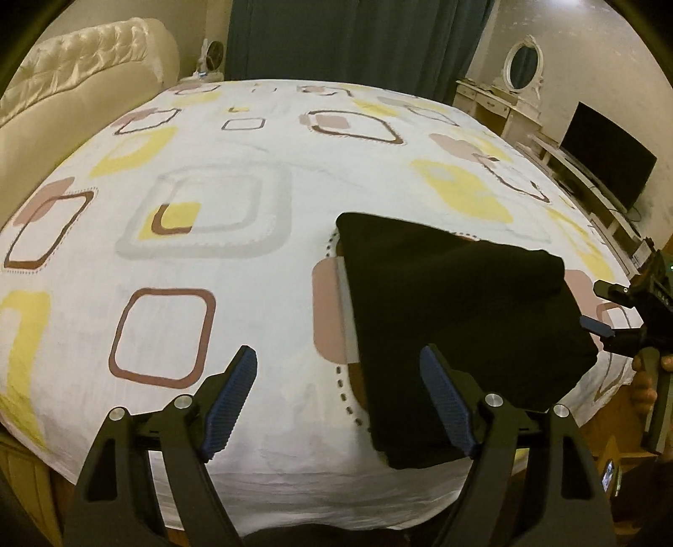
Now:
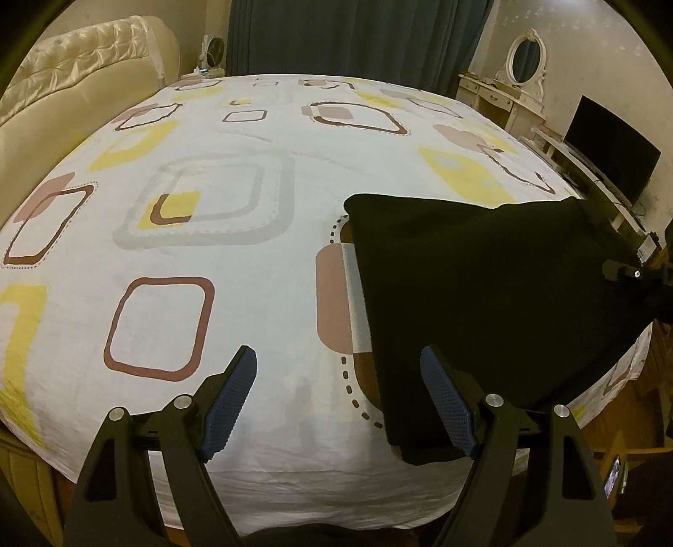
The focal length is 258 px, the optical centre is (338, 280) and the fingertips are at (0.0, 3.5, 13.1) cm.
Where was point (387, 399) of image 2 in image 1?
[375, 407]
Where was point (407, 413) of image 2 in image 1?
[396, 421]
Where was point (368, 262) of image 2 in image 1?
[356, 279]
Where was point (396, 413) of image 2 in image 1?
[383, 420]
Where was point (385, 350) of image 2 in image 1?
[375, 360]
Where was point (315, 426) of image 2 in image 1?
[311, 431]
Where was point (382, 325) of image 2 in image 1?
[371, 337]
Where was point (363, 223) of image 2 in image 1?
[352, 241]
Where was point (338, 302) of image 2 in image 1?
[332, 315]
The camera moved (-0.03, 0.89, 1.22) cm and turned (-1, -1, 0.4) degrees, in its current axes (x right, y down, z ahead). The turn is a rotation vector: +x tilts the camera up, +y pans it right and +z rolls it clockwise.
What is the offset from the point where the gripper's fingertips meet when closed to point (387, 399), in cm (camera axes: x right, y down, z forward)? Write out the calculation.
In image 1: (375, 407)
Lens distortion: small
With the camera's turn undone = (375, 407) rotated by (1, 1, -0.4) degrees = (380, 402)
Shift in x = 380 - 387 = -7 px, too small to triangulate
Estimated depth ≈ 14.8 cm
Right of the camera ≈ 3.1 cm
Down from the camera ≈ 7.5 cm
From the fingertips = (right, down, depth) - fingertips = (3.1, 7.5, 14.8) - (0.0, 3.5, 13.1) = (3.1, 4.0, 1.7) cm
Would closing now pinch that exact spot? no
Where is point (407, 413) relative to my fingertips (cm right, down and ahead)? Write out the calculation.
In image 1: (396, 421)
Lens distortion: too large to triangulate
Estimated depth ≈ 13.9 cm
Right of the camera ≈ 4.3 cm
Down from the camera ≈ 8.2 cm
From the fingertips = (right, down, depth) - fingertips = (4.3, 8.2, 13.9) - (0.0, 3.5, 13.1) = (4.3, 4.7, 0.8) cm
Would closing now pinch that exact spot? no
